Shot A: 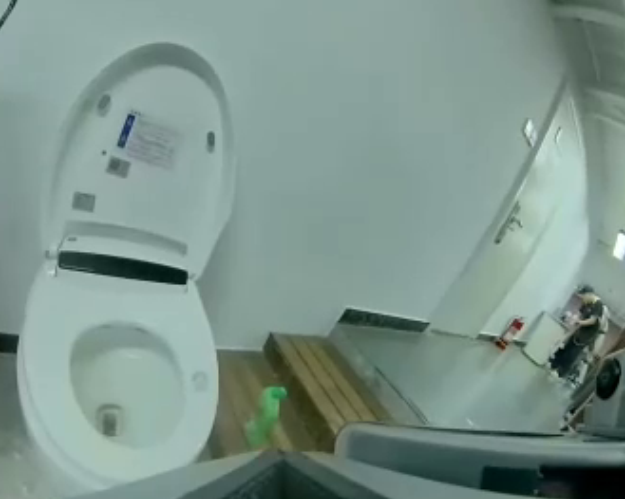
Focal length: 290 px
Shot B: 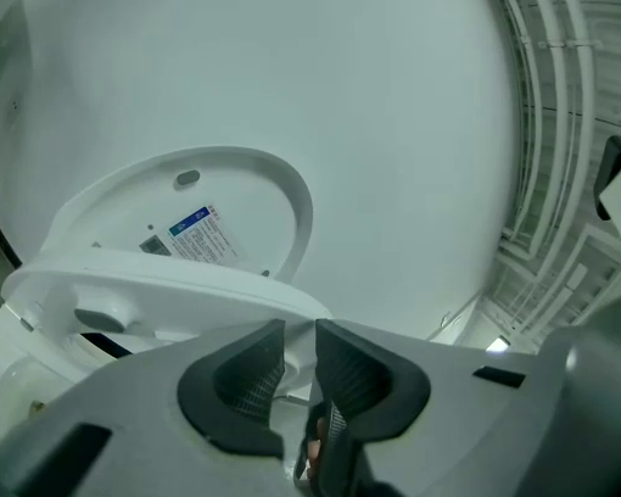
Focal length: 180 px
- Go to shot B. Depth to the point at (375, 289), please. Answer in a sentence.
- It's about 681 mm away.
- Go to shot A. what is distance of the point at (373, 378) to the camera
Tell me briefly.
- Somewhere near 1098 mm.
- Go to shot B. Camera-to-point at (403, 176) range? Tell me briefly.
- Roughly 463 mm from the viewpoint.
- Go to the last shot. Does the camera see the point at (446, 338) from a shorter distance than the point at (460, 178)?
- no
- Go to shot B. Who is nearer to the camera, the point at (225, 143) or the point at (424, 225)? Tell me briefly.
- Looks like the point at (225, 143).
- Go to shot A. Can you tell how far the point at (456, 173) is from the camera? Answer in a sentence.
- I'd say 1331 mm.
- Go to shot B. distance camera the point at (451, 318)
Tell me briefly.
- Roughly 1516 mm.
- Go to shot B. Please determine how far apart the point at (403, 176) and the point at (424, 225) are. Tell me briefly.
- ~253 mm
